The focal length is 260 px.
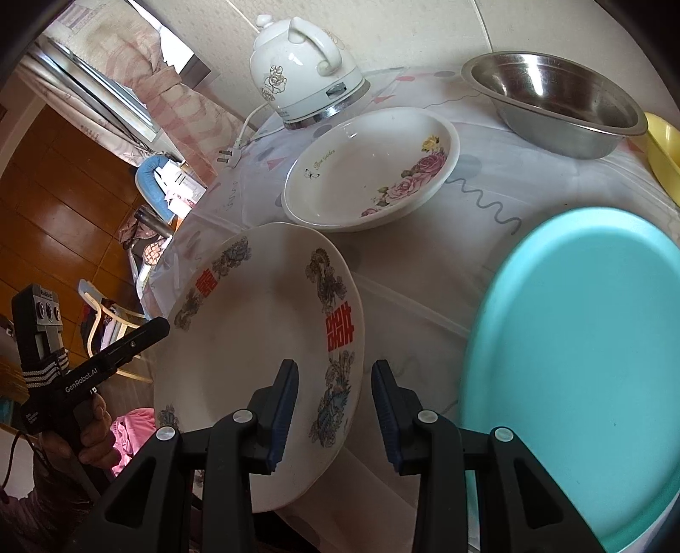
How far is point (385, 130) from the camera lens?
210 millimetres

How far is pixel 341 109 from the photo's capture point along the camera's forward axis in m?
0.295

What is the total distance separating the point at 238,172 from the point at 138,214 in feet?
2.886

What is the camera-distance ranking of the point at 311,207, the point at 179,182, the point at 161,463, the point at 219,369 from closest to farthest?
the point at 161,463, the point at 219,369, the point at 311,207, the point at 179,182

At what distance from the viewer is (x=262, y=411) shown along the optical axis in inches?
3.19

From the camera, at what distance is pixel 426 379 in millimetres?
122

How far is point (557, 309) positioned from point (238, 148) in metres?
0.475

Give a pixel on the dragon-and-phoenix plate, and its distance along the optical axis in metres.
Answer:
(259,340), 0.186 metres

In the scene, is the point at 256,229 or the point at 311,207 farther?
the point at 311,207

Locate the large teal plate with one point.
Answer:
[574,374]

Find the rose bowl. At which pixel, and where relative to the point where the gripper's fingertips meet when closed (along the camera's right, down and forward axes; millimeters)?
(374,170), offset (33, -146, 76)

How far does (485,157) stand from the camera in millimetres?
156

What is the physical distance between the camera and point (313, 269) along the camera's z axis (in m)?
0.152

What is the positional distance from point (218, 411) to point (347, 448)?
10.7 cm

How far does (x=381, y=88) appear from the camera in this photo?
280 millimetres

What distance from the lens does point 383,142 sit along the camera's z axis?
21.5 cm

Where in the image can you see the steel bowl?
[556,98]

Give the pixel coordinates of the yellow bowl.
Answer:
(663,152)

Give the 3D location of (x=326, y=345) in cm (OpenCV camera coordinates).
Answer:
(-0.5, 2.5, 13.3)

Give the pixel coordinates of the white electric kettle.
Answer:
[302, 73]

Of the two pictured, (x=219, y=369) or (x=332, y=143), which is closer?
(x=219, y=369)

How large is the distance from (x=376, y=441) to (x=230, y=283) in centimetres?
16.1

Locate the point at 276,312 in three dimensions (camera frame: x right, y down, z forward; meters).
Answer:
(-0.042, 0.011, 0.186)
